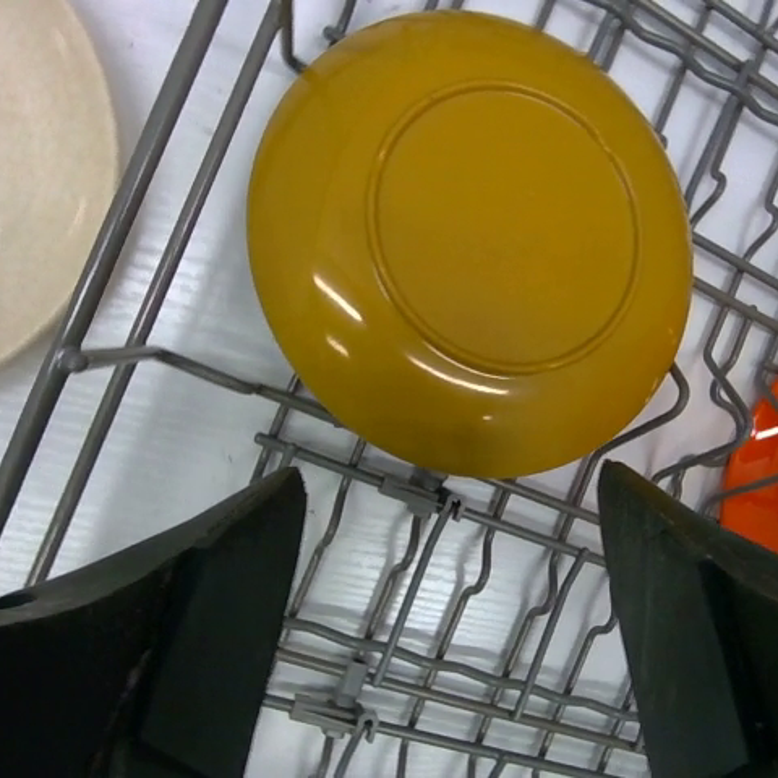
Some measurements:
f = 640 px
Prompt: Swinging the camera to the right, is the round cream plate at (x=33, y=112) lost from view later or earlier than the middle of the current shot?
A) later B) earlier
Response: B) earlier

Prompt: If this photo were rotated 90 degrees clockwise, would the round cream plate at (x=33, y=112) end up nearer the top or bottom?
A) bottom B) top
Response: B) top

